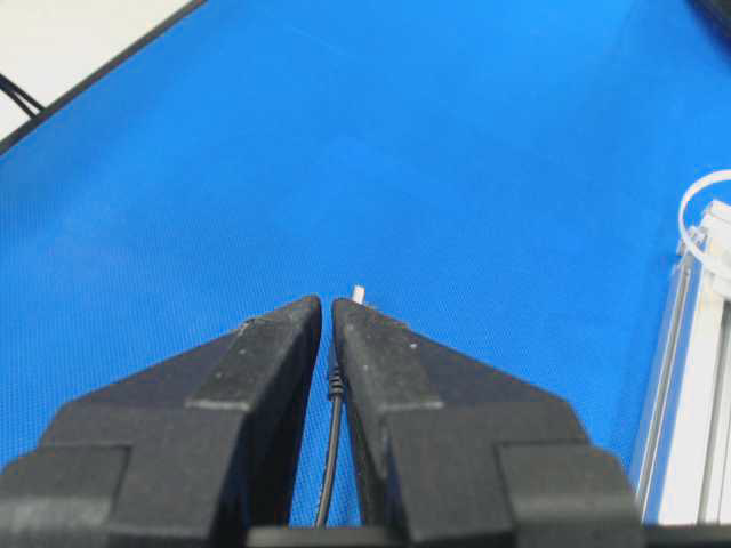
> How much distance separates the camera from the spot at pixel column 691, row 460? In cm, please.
Around 24.7 cm.
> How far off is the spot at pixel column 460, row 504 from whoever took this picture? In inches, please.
I'd say 2.6 in.
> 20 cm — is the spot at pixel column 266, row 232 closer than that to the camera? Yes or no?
No
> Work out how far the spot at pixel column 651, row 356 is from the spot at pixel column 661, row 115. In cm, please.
Estimated: 18.1 cm.
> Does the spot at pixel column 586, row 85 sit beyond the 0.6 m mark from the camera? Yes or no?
No
